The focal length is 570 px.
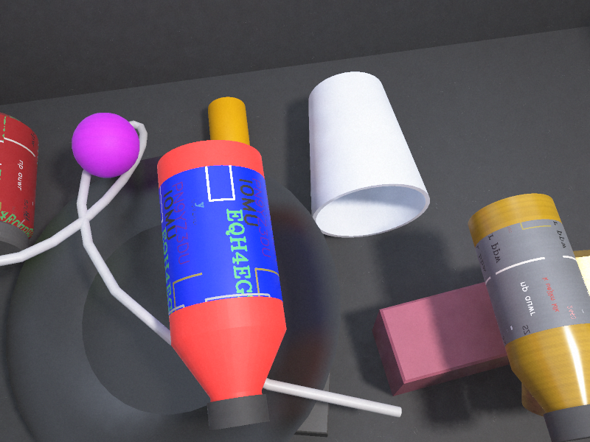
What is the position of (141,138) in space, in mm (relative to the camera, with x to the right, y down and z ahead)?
(-113, -61, 421)

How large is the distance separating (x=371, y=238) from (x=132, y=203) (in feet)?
0.587

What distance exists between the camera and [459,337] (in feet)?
1.136

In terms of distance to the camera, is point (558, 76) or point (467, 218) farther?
point (558, 76)

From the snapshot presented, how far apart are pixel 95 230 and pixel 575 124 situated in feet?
1.279

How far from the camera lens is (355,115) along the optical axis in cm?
39.5

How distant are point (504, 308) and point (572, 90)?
0.290 m

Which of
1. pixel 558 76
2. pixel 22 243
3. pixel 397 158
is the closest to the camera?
pixel 397 158

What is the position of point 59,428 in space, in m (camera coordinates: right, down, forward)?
(-0.148, 0.130, 0.357)

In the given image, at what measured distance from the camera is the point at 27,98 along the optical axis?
50.1 centimetres

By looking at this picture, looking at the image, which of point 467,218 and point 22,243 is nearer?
point 22,243

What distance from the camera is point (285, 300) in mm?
368

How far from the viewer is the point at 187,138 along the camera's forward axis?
1.583 ft

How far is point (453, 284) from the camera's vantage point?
0.420 m

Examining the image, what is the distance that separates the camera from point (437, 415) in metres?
0.383

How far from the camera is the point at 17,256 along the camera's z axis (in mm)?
323

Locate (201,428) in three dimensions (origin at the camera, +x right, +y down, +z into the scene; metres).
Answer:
(-0.057, 0.127, 0.350)

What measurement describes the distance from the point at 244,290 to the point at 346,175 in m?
0.128

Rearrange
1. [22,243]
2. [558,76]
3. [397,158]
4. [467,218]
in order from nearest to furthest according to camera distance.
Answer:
[397,158], [22,243], [467,218], [558,76]

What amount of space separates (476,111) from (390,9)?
0.111 metres

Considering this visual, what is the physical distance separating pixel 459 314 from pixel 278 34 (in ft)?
0.885

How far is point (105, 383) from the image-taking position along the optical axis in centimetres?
37.1
